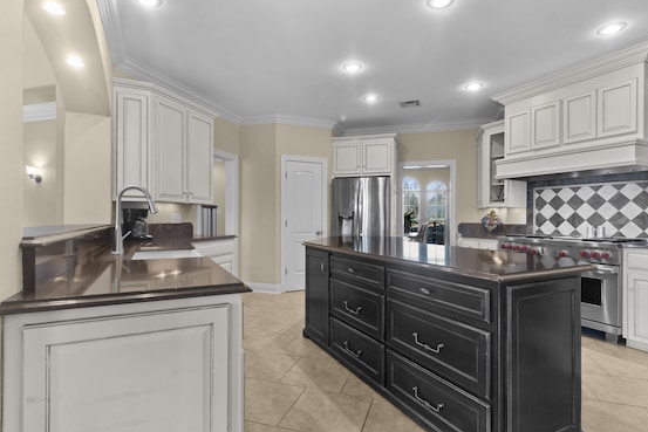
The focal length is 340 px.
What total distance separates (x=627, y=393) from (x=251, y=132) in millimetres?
4891

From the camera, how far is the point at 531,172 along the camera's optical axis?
3704 millimetres

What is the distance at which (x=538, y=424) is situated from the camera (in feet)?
5.03

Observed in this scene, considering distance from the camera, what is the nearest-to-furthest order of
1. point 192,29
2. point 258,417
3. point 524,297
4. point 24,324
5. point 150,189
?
point 24,324 → point 524,297 → point 258,417 → point 192,29 → point 150,189

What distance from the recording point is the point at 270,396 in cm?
216

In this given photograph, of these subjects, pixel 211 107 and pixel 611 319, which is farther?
pixel 211 107

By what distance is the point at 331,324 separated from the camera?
278cm

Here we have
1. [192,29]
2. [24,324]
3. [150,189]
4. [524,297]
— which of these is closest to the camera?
[24,324]

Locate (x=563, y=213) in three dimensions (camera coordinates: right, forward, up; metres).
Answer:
(2.78, 3.96, 0.03)

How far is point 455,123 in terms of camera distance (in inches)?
209

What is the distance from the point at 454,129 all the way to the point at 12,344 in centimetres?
557

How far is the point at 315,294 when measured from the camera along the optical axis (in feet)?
9.97

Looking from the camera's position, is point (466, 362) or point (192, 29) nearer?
point (466, 362)

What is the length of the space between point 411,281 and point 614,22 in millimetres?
2584

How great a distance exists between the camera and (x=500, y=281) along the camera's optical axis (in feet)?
4.73

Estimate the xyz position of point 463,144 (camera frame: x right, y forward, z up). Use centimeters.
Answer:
(218, 534, 112)

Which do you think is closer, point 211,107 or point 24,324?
point 24,324

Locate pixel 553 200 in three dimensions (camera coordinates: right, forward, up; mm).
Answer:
(2741, 4062, 184)

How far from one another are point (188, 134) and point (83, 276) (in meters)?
2.70

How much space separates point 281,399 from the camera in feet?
6.95

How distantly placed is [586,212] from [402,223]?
2.50 meters

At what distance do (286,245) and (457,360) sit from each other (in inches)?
145

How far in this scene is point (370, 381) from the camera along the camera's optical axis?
2252mm
